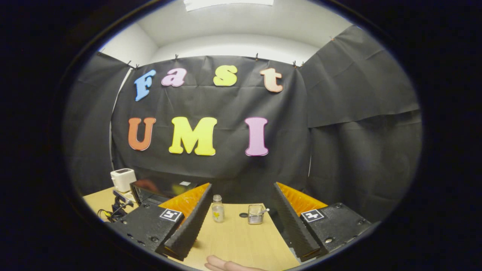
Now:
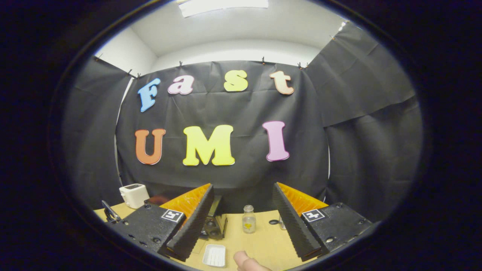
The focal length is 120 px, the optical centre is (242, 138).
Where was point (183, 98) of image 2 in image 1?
[174, 90]
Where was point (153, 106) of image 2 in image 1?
[146, 96]
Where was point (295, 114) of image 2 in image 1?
[280, 113]
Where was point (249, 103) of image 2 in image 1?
[236, 98]
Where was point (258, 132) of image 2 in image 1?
[240, 127]
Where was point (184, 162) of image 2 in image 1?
[170, 150]
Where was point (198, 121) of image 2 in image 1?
[185, 112]
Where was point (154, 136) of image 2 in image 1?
[146, 124]
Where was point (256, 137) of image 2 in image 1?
[237, 132]
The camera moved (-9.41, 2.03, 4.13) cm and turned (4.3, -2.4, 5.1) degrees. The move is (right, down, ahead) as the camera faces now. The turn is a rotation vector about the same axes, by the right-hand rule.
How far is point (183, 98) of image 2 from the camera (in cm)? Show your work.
Same point in image 1: (174, 90)
Lens distortion: too large to triangulate
Depth: about 83.2 cm
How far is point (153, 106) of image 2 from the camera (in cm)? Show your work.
Same point in image 1: (146, 96)
Lens distortion: too large to triangulate
Depth: about 75.1 cm
